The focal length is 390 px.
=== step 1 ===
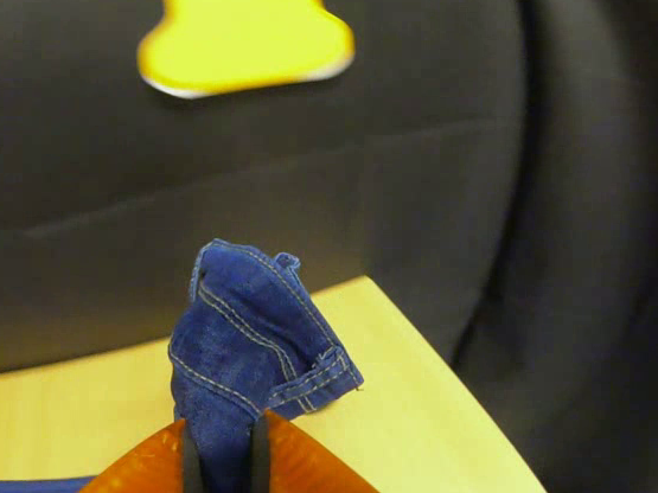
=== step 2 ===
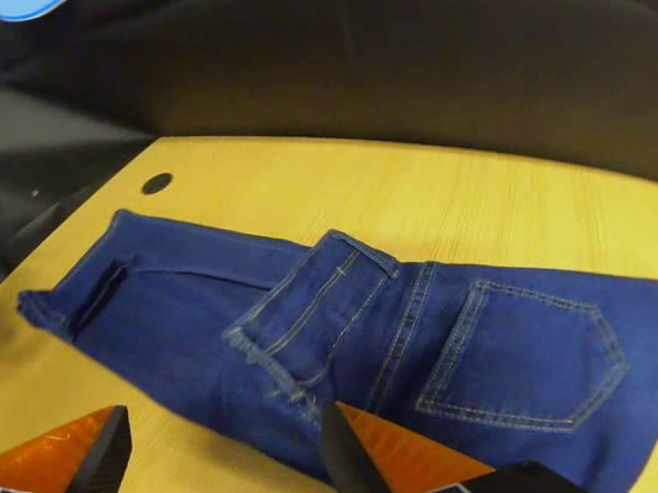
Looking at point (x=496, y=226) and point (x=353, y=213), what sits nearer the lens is point (x=496, y=226).
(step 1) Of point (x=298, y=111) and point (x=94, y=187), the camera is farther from point (x=298, y=111).
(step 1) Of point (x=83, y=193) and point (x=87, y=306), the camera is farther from point (x=87, y=306).
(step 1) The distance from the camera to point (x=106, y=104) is 0.234 meters.
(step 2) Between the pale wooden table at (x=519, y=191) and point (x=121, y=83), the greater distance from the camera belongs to point (x=121, y=83).
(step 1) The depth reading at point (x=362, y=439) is 0.290 meters.
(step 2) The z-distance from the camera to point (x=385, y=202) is 0.393 meters.
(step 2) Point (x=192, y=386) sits 0.270 meters from the camera.
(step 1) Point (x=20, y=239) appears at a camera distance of 0.249 meters.
